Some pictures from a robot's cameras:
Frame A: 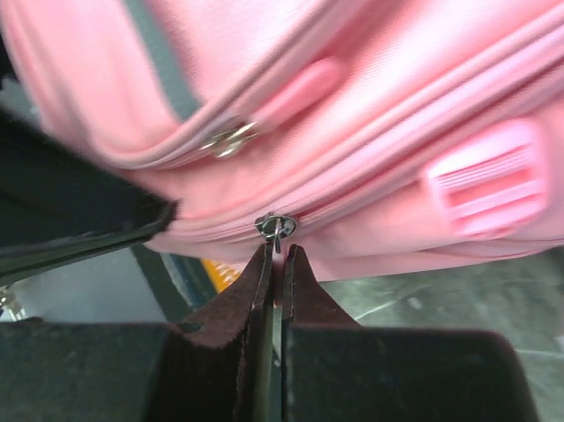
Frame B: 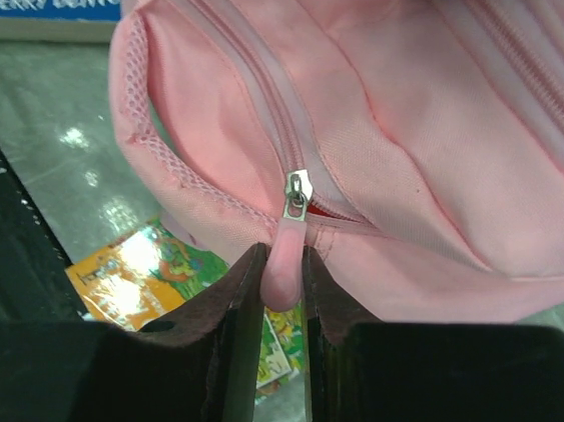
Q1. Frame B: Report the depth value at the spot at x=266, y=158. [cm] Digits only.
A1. 14

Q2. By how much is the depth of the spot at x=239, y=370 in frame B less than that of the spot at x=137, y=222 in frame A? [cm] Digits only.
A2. 6

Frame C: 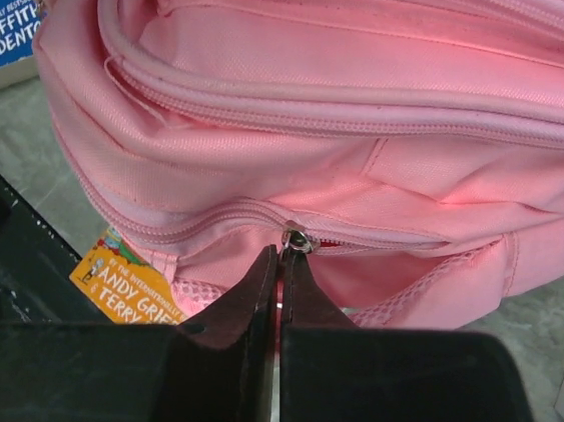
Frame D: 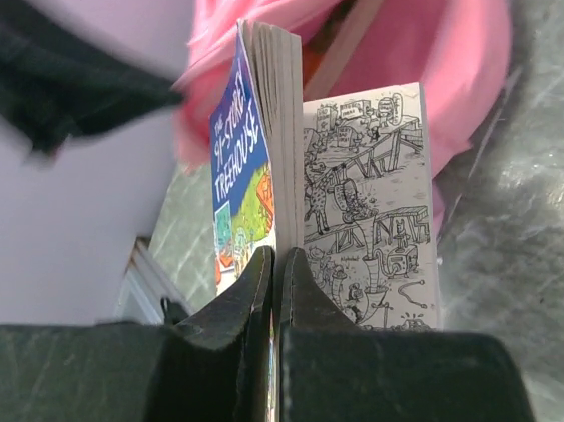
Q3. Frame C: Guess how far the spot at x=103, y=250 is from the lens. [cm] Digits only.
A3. 28

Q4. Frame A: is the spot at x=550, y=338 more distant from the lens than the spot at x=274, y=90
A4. Yes

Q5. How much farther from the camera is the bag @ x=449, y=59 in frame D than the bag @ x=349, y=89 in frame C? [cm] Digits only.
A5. 19

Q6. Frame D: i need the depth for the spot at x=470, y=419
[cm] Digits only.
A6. 3

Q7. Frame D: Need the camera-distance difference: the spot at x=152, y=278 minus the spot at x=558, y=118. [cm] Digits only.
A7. 43

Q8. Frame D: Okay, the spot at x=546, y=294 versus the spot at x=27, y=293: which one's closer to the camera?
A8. spot at x=546, y=294

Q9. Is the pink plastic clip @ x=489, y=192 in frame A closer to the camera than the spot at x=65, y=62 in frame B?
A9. Yes

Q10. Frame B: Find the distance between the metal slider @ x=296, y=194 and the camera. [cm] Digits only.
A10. 14

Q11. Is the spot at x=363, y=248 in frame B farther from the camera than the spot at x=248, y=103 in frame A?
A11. Yes

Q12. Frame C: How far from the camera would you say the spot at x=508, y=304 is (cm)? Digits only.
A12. 26

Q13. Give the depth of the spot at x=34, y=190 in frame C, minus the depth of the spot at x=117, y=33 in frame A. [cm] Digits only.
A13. 18

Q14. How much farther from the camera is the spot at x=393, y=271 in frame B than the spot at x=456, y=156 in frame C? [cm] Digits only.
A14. 3

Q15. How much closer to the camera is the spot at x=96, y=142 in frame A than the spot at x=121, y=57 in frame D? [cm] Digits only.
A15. 10

